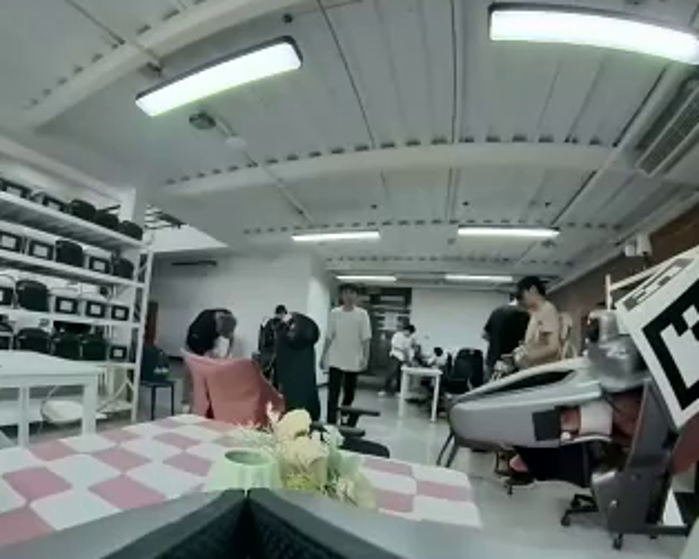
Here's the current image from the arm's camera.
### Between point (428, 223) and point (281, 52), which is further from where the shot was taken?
Point (428, 223)

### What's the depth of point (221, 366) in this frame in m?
1.82m

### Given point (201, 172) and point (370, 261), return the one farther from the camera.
Point (370, 261)

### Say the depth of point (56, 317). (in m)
1.98m

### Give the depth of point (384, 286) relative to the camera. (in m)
5.64m

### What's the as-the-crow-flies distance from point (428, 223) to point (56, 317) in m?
4.66m

